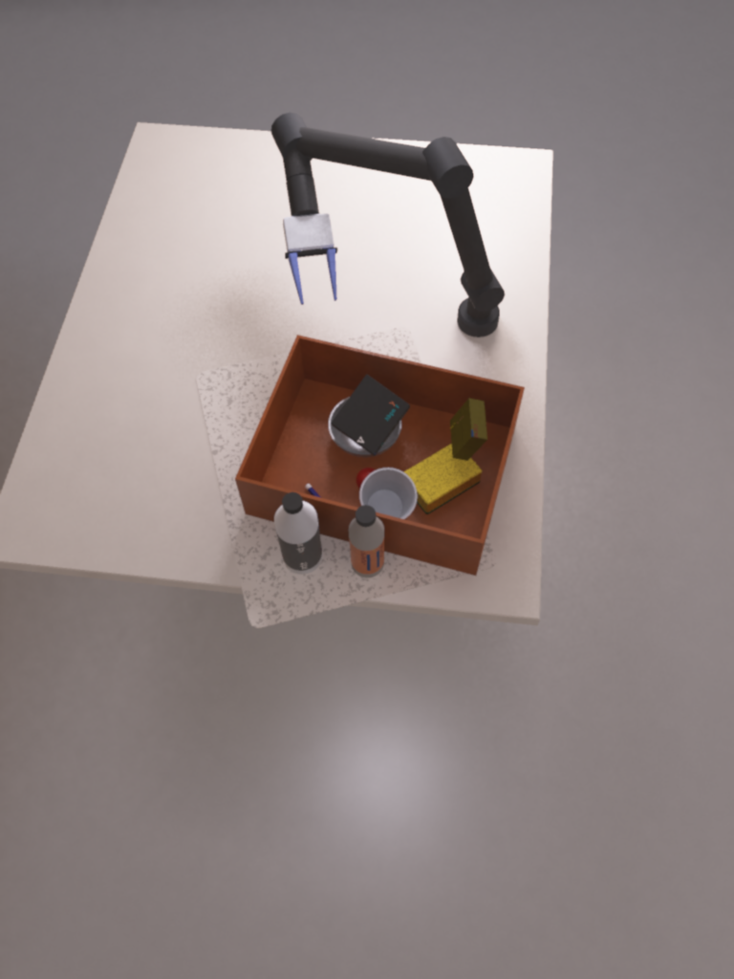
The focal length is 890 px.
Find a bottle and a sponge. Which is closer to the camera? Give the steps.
Bottle: pixel (298, 534), depth ~ 132.3 cm
Sponge: pixel (442, 479), depth ~ 147.4 cm
Depths: 132.3 < 147.4
Closer to the camera: bottle
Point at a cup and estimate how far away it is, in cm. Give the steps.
Location: (389, 492)
Endpoints: (362, 484), (416, 498)
Size in pixels = sqrt((416 - 362)**2 + (498 - 484)**2) = 56 px
True size ~ 9.0 cm
Distance = focal length * true size / size in pixels = 890 * 9.0 / 56 = 143.0 cm
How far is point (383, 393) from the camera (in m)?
1.473
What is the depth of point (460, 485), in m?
1.471
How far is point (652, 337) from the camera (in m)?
2.666
